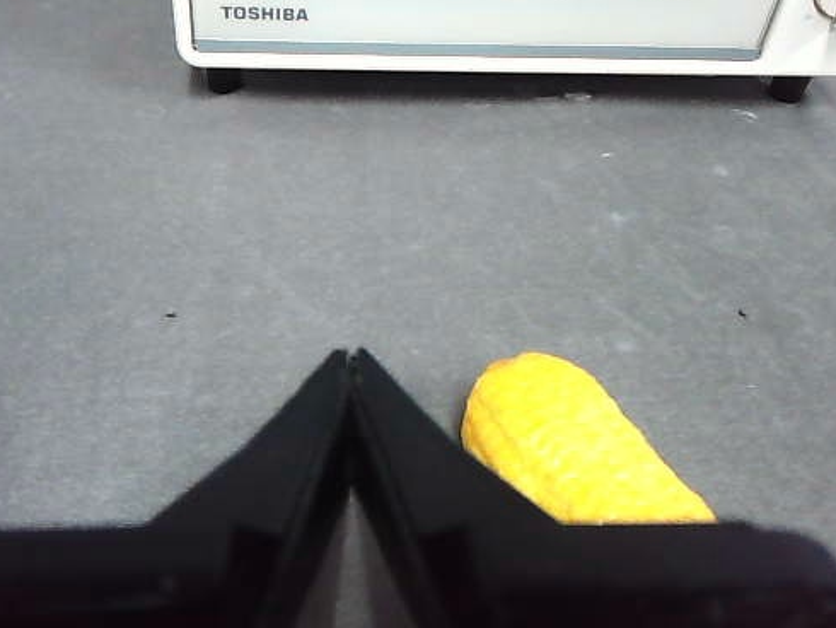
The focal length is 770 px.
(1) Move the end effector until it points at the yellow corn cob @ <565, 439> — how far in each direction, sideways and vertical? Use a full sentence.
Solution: To center the yellow corn cob @ <565, 439> on the tool axis, the gripper moves 5.5 centimeters right and 5.4 centimeters down.
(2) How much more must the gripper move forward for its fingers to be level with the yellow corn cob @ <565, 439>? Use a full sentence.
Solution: Ignoring sideways offset, the yellow corn cob @ <565, 439> is ahead of the fingertips along the gripper's axis by 6.6 centimeters.
